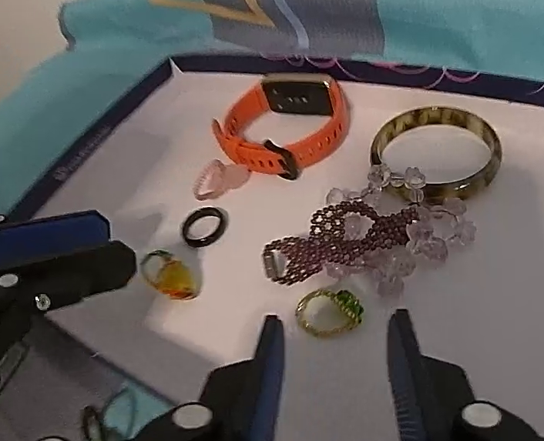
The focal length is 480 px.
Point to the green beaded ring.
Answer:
(331, 312)

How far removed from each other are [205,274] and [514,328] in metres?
0.128

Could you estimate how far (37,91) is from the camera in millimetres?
443

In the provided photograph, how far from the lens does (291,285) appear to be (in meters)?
0.188

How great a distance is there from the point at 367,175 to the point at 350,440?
12.0 centimetres

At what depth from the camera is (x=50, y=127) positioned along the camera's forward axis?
0.369 metres

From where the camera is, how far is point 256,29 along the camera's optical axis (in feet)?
1.214

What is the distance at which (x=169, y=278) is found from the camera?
0.193 m

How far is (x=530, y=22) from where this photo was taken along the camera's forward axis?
230mm

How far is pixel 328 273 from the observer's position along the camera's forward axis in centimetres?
18.4

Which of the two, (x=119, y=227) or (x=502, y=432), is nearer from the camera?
(x=502, y=432)

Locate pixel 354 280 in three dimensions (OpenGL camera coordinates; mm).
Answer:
(32, -23, -181)

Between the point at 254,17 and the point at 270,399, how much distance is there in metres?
0.336

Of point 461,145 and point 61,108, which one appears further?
point 61,108

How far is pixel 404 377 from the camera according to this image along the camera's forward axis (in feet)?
0.310

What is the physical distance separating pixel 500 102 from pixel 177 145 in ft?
0.596

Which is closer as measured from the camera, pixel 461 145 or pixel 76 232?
pixel 76 232

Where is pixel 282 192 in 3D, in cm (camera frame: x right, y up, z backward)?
(0.5, 1.4, -22.5)

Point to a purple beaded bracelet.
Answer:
(331, 246)
